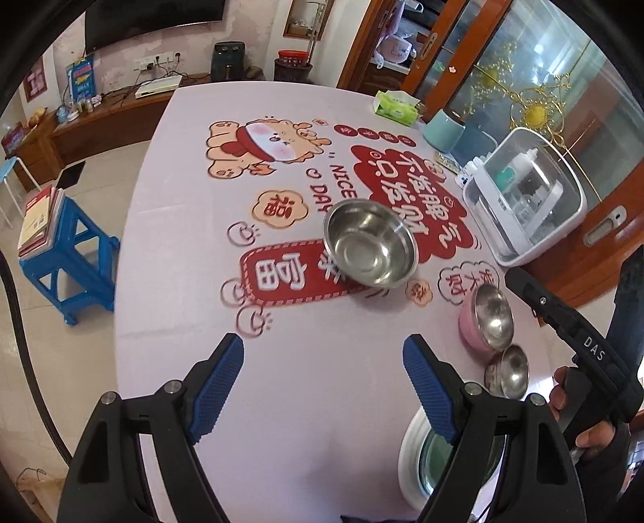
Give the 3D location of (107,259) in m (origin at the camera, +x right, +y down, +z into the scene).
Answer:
(-0.973, -0.062, 0.821)

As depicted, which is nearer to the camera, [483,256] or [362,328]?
[362,328]

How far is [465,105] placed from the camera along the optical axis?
611 mm

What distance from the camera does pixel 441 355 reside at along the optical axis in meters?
0.35

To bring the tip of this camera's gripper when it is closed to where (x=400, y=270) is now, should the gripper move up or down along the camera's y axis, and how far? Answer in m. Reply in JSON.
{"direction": "up", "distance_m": 0.039}

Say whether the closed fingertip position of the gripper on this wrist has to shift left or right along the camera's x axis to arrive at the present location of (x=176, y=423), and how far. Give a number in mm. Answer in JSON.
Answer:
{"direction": "left", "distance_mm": 44}

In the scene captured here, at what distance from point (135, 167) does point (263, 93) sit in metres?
1.24

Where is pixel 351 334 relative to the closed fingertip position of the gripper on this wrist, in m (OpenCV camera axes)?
(0.042, 0.048, 0.198)

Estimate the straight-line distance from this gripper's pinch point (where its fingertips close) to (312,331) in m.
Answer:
0.19

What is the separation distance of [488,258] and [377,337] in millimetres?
377

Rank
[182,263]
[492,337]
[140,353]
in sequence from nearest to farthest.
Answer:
[140,353]
[182,263]
[492,337]

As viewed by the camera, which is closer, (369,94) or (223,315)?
(223,315)

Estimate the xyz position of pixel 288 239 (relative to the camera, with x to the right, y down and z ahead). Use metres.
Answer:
(-0.047, -0.050, 0.368)

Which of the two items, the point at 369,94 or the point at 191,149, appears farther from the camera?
the point at 369,94

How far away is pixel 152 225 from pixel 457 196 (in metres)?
0.69

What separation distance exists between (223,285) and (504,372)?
1.602 ft

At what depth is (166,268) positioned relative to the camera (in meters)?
0.30

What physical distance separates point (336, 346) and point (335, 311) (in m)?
0.05

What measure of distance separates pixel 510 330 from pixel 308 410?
365mm

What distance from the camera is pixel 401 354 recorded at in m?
0.33

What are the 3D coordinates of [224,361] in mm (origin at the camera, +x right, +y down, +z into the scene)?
(-40, 37, 94)

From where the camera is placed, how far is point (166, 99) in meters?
1.09

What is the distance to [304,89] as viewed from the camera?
629 mm

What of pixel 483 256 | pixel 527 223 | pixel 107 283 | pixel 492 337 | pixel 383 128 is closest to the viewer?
pixel 492 337

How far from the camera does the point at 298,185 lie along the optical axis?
16.68 inches

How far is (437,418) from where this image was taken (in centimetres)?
7.3

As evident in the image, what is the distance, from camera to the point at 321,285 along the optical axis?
1.146 feet
